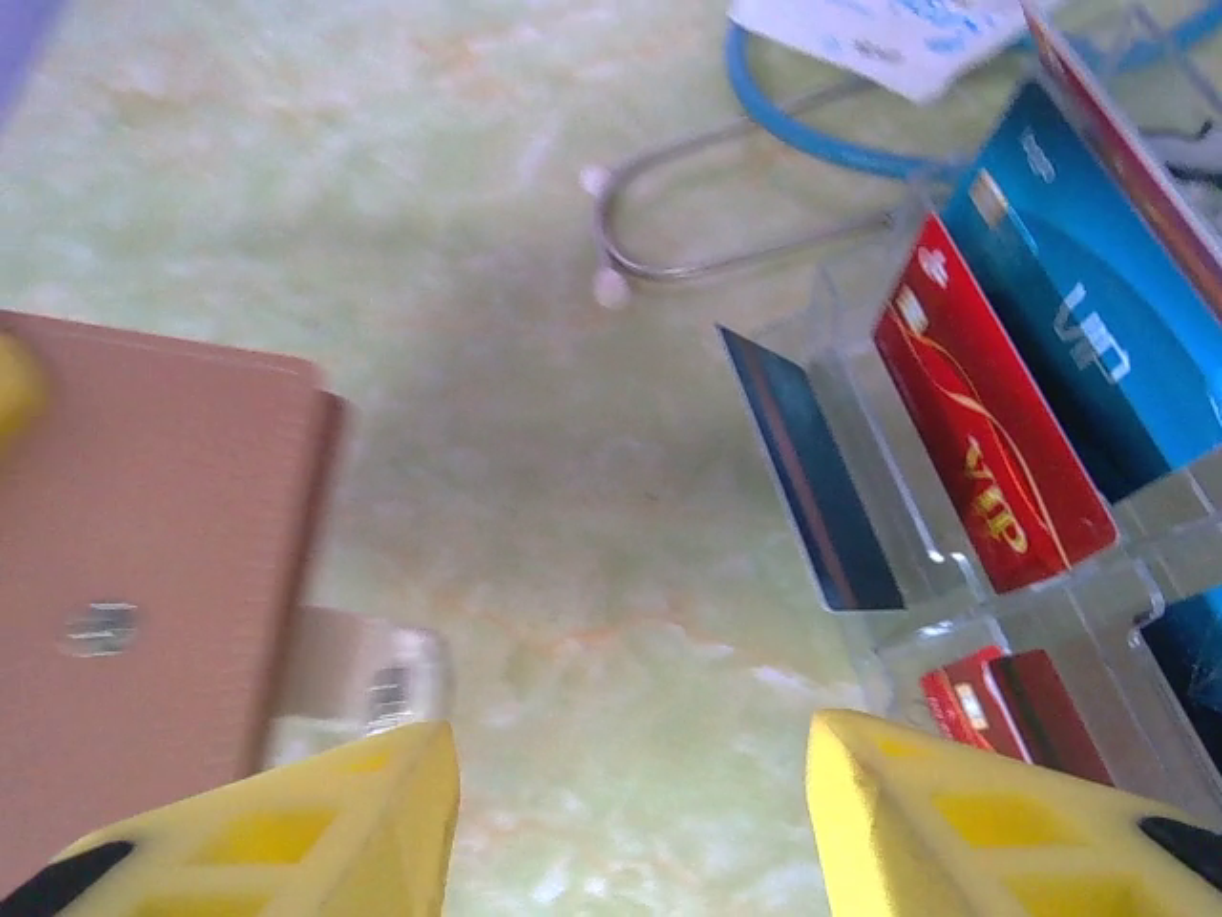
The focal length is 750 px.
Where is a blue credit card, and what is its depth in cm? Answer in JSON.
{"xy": [816, 488], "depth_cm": 20.9}
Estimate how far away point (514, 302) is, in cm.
30.1
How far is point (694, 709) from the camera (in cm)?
22.9
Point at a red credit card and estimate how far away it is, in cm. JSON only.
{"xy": [1033, 511], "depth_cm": 16.7}
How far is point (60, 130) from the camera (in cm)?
44.6
